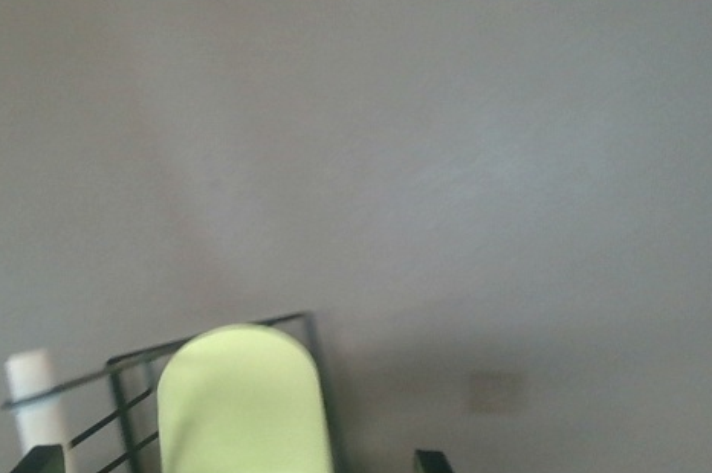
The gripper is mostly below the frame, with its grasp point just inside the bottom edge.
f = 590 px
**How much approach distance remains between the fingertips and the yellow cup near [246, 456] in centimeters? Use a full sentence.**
Measured along the approach axis, the fingertips are short of the yellow cup near [246, 456] by 1.3 cm.

